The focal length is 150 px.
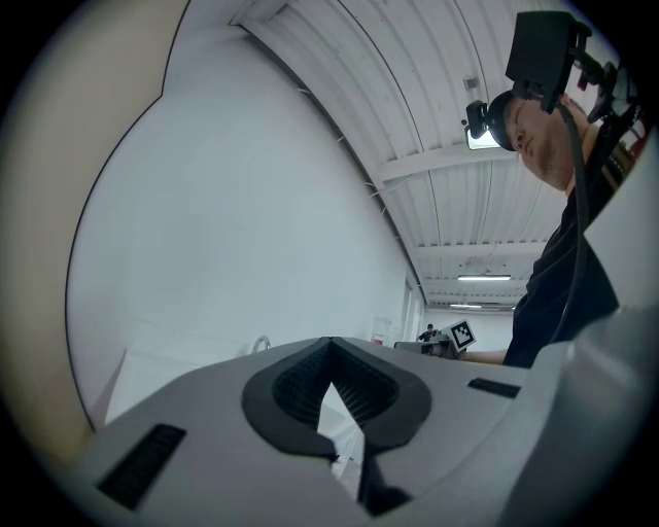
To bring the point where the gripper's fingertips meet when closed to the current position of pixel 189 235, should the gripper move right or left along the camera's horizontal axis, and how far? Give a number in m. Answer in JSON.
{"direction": "left", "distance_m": 0.578}

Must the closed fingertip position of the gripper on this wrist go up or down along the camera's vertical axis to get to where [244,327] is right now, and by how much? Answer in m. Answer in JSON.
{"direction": "down", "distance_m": 0.265}

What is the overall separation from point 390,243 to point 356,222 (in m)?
1.099

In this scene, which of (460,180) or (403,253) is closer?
(460,180)

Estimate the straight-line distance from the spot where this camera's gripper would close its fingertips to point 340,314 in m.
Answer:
1.227

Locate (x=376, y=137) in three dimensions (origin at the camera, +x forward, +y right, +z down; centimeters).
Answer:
(134.0, 48.7, -132.9)

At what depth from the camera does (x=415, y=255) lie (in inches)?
117.98

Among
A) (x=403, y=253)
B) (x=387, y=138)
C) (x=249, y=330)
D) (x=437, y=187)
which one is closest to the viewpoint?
(x=249, y=330)

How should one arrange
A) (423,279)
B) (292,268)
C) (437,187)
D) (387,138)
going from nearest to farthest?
(292,268) < (387,138) < (437,187) < (423,279)

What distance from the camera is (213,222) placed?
1.892 ft

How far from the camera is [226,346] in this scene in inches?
23.09

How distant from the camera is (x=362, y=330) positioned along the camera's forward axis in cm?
158.4

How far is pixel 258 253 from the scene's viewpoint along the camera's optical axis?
752 mm

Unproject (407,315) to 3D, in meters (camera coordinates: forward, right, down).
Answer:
(4.197, 2.284, 1.568)

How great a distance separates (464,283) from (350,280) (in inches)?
176.68

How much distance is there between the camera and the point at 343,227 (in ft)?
4.452

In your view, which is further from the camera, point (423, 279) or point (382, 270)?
point (423, 279)

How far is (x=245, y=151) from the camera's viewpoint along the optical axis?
666mm

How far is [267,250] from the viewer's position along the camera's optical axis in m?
0.791

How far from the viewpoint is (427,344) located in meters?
0.338

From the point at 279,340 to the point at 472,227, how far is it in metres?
3.025

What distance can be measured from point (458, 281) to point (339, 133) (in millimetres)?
4794

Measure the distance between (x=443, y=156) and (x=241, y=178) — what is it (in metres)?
1.762

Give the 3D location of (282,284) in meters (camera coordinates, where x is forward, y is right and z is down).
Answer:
(0.858, -0.272, 0.125)

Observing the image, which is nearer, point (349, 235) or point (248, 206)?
point (248, 206)

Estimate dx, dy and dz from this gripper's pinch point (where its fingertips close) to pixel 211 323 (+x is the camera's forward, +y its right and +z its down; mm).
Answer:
(441, -522, 212)

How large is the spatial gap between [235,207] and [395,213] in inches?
80.24
